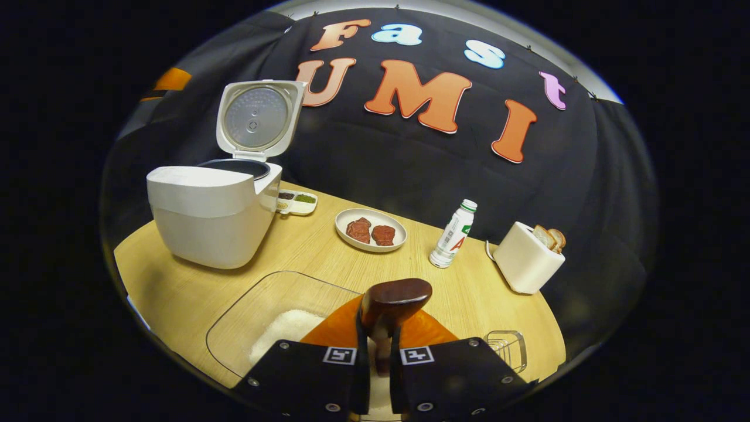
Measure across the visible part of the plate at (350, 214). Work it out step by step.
Actual size ≈ 21.2 cm
Edges: (335, 218), (404, 242)
Size in the image = √((404 - 335)² + (242 - 218)²) = 73 px
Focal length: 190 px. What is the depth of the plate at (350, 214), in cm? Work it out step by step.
Depth = focal length × actual size / size in the image = 190 × 21.2 / 73 = 55.2 cm
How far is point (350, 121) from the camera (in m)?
0.663
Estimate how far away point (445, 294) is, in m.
0.353
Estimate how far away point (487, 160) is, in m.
0.633
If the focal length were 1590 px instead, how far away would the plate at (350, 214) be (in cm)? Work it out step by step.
Depth = focal length × actual size / size in the image = 1590 × 21.2 / 73 = 461.8 cm
